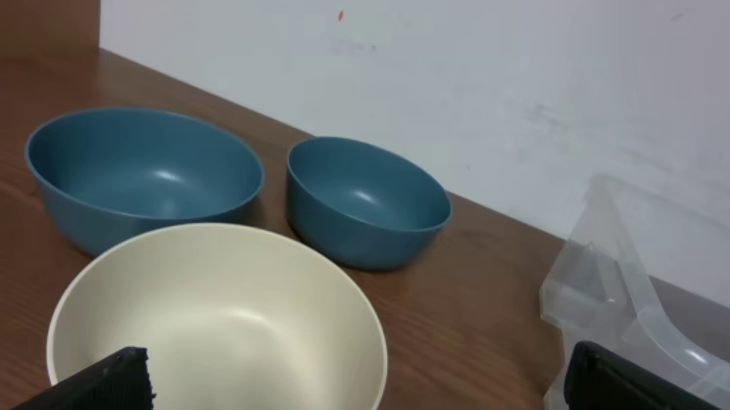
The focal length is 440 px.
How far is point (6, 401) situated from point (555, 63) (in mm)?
574

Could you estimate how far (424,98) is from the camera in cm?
56.9

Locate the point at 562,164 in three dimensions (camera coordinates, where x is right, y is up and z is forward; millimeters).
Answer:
(252, 51, 566)

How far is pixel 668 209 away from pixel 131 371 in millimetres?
482

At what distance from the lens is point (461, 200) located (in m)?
0.60

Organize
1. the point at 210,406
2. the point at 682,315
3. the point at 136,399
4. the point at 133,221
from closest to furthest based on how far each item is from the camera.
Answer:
1. the point at 136,399
2. the point at 210,406
3. the point at 133,221
4. the point at 682,315

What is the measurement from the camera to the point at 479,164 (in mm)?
590

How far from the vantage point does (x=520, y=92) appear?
1.770 ft

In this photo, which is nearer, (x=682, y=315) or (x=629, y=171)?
(x=682, y=315)

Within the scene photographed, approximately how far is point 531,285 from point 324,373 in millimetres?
295

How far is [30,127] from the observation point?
422mm

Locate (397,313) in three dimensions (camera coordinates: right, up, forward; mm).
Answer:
(27, -93, 370)

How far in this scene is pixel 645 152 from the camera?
538 millimetres

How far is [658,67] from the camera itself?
49.8 centimetres

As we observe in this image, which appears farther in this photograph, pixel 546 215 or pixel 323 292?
pixel 546 215

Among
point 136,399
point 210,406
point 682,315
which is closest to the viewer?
point 136,399

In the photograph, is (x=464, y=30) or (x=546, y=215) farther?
(x=546, y=215)

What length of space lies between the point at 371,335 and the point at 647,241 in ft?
1.11

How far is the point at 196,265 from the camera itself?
0.934 feet

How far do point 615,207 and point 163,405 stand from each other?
1.154 ft

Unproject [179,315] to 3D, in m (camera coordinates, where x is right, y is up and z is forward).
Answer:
(-0.121, -0.072, 0.279)

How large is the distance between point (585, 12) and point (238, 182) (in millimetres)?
418

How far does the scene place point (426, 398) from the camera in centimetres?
30.6
